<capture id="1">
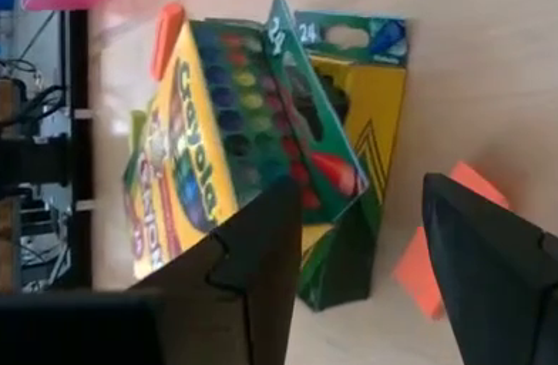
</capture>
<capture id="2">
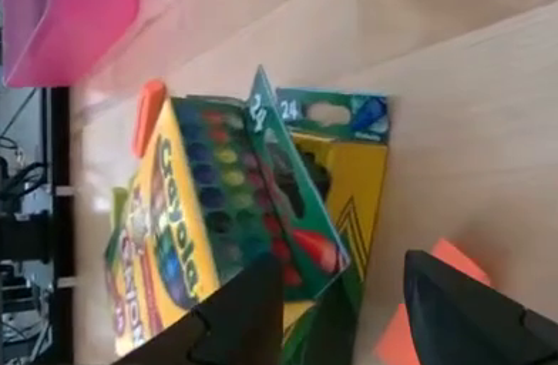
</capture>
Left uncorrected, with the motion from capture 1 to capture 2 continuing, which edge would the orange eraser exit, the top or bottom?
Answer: bottom
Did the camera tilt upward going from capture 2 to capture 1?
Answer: no
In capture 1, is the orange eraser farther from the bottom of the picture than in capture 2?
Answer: yes
